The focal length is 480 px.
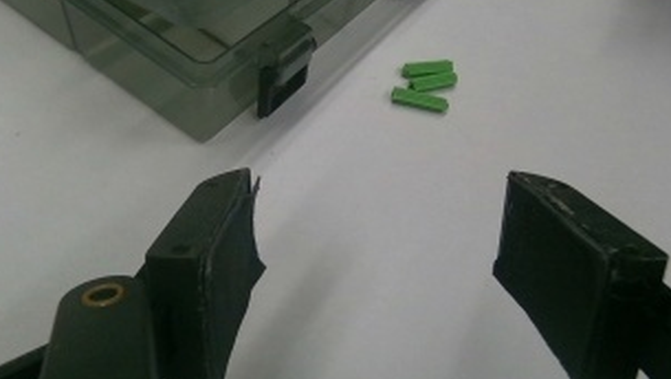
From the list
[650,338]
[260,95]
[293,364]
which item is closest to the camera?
[650,338]

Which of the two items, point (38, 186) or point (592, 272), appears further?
point (38, 186)

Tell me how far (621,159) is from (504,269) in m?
0.158

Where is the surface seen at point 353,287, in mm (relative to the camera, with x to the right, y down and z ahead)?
(6, 33, 160)

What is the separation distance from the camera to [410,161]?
0.195m

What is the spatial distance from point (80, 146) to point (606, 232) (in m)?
0.161

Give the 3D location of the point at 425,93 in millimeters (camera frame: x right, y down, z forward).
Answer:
(41, -43, 218)

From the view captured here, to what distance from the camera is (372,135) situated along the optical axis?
198 millimetres

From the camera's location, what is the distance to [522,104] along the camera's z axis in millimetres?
229

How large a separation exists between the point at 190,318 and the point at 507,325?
12.7cm

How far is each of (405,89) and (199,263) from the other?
160 millimetres

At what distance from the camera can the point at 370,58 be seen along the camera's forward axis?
0.731ft

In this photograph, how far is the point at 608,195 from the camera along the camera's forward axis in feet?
0.688

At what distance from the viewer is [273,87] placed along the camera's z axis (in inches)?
6.91

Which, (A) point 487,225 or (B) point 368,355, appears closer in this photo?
(B) point 368,355

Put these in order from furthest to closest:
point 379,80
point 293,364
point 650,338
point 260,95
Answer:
point 379,80 > point 260,95 > point 293,364 > point 650,338

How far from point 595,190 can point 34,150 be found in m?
0.222

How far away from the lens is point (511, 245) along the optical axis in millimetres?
99

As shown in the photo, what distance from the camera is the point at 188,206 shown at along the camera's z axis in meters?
0.087

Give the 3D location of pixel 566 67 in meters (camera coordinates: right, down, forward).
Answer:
(0.121, -0.064, 0.253)

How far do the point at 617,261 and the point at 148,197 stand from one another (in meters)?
0.139

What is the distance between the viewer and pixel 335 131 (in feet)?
0.638

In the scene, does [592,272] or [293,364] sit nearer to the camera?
[592,272]
